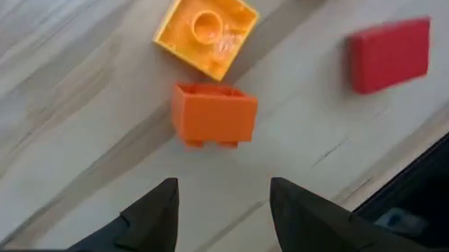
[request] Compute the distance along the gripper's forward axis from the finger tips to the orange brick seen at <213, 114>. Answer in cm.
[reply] 1.8 centimeters.
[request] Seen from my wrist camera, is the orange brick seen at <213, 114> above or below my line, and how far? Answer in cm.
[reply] 2.5 centimeters up.
